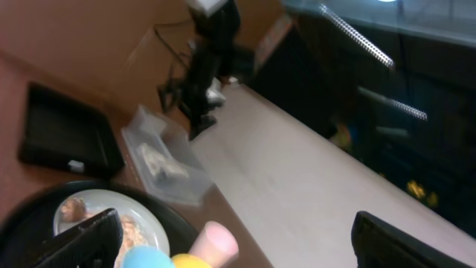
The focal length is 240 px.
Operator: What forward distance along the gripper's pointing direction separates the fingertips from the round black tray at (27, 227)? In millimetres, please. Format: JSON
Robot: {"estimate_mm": 158}
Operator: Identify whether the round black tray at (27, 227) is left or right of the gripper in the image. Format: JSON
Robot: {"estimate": "left"}
